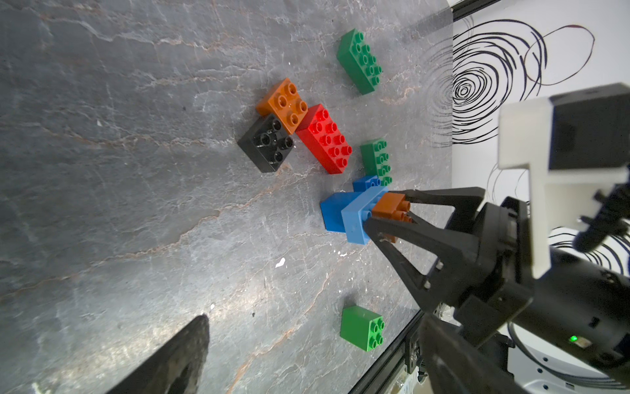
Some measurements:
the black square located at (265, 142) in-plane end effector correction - left: 36 millimetres, up: 48 millimetres
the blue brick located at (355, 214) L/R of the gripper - right
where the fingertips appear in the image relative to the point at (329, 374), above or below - above
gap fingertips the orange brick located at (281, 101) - 152 millimetres
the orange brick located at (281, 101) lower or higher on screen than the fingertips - higher
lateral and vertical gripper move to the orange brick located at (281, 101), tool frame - left: 26 millimetres, up: 73 millimetres
